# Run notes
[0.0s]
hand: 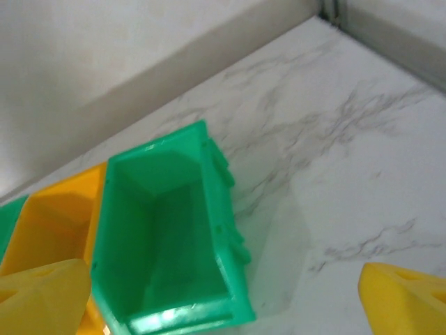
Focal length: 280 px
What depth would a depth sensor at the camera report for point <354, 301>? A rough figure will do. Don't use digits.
Two hundred twelve millimetres
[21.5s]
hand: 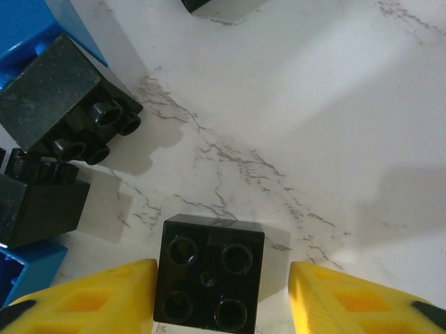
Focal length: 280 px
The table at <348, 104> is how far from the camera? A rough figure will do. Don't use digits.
One hundred one millimetres
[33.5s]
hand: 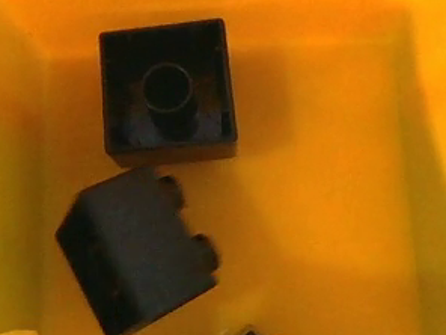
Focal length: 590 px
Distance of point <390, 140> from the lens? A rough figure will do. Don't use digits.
One hundred sixty-two millimetres
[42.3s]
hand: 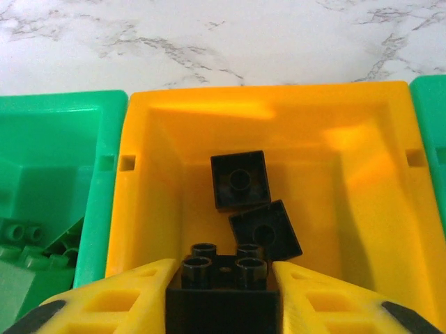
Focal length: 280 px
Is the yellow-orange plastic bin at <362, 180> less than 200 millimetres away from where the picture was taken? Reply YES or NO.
YES
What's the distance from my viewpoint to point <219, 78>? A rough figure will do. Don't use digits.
Two hundred ten millimetres
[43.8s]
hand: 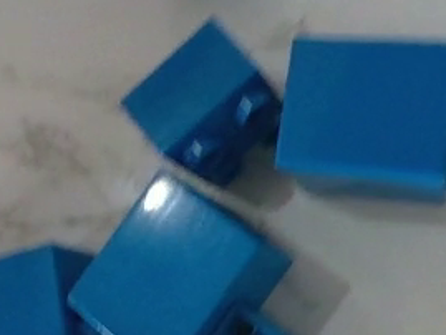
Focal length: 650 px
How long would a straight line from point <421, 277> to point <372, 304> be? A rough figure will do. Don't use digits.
Fifteen millimetres
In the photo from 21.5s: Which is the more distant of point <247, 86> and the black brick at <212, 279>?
Point <247, 86>
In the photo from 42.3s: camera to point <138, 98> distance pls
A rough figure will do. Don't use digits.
One hundred eighteen millimetres
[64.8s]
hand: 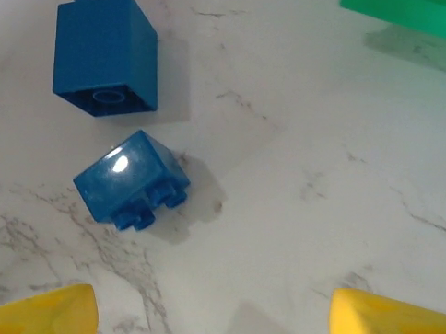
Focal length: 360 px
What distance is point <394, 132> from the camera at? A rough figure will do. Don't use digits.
One hundred forty-two millimetres
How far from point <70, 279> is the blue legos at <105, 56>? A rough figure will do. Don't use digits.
Ninety-six millimetres
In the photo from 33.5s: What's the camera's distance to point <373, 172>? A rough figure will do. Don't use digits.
One hundred sixty-one millimetres
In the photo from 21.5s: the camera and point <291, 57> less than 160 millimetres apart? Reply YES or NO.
YES
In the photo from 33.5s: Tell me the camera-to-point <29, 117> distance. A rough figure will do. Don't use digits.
One hundred fifty-one millimetres
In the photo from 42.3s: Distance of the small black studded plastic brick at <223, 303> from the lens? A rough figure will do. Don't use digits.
Seventy-one millimetres
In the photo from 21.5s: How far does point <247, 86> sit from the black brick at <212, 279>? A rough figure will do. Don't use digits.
Sixty-nine millimetres
